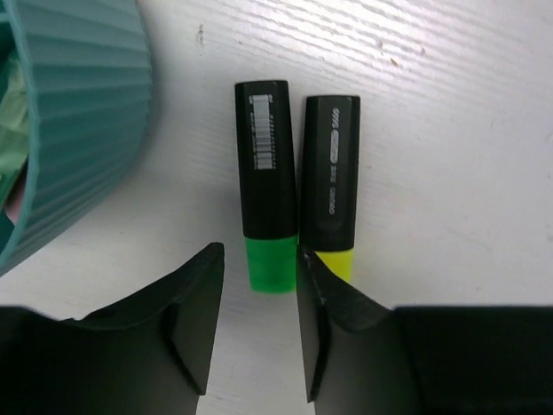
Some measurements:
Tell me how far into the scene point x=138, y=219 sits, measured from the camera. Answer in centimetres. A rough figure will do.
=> 19
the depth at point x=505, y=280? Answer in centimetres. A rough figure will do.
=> 19
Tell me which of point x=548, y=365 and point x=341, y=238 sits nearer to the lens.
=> point x=548, y=365
